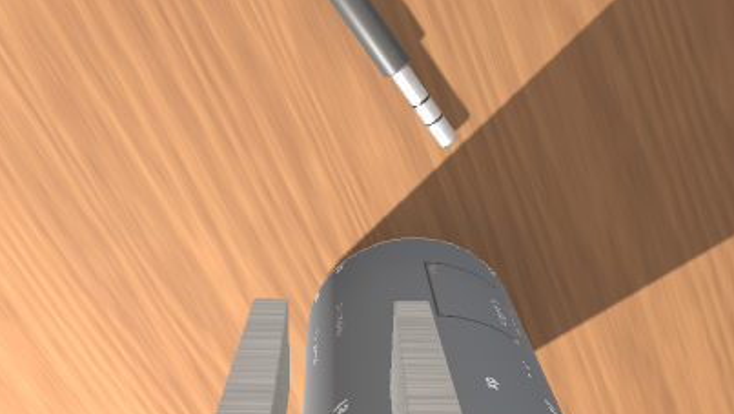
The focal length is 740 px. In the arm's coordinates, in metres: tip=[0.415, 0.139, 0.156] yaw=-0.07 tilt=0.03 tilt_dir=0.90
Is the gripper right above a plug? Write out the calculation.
Plug: pixel (383, 48)
Where the gripper would land: (336, 134)
Gap right in the picture ≈ 0.013 m
Gap up in the picture ≈ 0.030 m
Picture right, in the arm's axes = (cos(yaw), sin(yaw)) = (cos(-0.07), sin(-0.07)) = (0.998, -0.070)
Picture up, in the arm's axes = (-sin(yaw), cos(yaw)) = (0.070, 0.998)
Move = gap right × picture right + gap up × picture up = 0.013 × (0.998, -0.070) + 0.030 × (0.070, 0.998) = (0.015, 0.029) m
Target = tip + move = (0.415, 0.139) + (0.015, 0.029) = (0.430, 0.168) m
Distance to move = √(0.015² + 0.029²) = 0.033 m
Lined up (within 0.02 m)? 0.033 ≥ 0.02, so no
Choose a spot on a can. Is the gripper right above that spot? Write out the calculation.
Can: pixel (359, 398)
Where the gripper would land: (336, 134)
Gap right in the picture ≈ 0.006 m
Gap up in the picture ≈ -0.042 m
Picture right, in the arm's axes = (cos(yaw), sin(yaw)) = (cos(-0.07), sin(-0.07)) = (0.998, -0.070)
Picture up, in the arm's axes = (-sin(yaw), cos(yaw)) = (0.070, 0.998)
Move = gap right × picture right + gap up × picture up = 0.006 × (0.998, -0.070) + (-0.042) × (0.070, 0.998) = (0.003, -0.042) m
Target = tip + move = (0.415, 0.139) + (0.003, -0.042) = (0.418, 0.097) m
Distance to move = √(0.003² + (-0.042)²) = 0.042 m
Lined up (within 0.02 m)? 0.042 ≥ 0.02, so no
